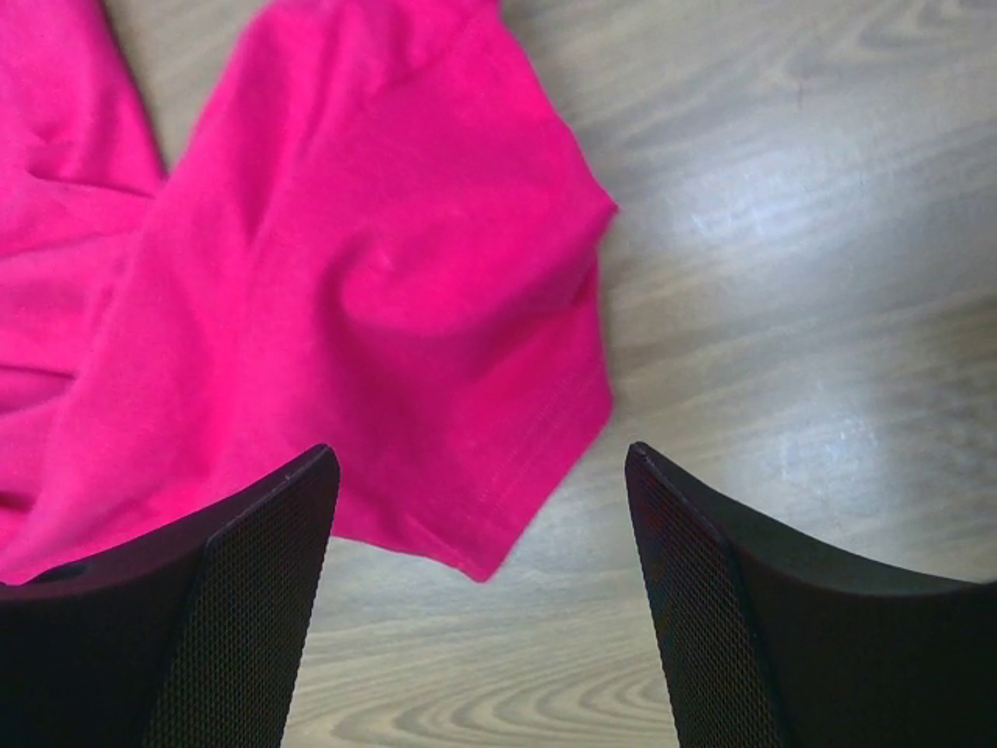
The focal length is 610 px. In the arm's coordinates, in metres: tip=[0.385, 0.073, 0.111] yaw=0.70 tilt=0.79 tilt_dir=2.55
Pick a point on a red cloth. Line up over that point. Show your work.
Red cloth: at (359, 268)
Going straight down, the gripper lands at: (551, 398)
Offset right in the picture ≈ -0.055 m
Offset up in the picture ≈ 0.049 m
Picture right, in the arm's axes = (cos(yaw), sin(yaw)) = (cos(0.70), sin(0.70)) = (0.765, 0.644)
Picture up, in the arm's axes = (-sin(yaw), cos(yaw)) = (-0.644, 0.765)
Move = offset right · picture right + offset up · picture up = -0.055 · (0.765, 0.644) + 0.049 · (-0.644, 0.765) = (-0.074, 0.002) m
New position = tip + move = (0.385, 0.073) + (-0.074, 0.002) = (0.311, 0.075) m
Length of the move = √((-0.074)² + 0.002²) = 0.074 m
Already lined up (within 0.02 m)? 0.074 ≥ 0.02, so no
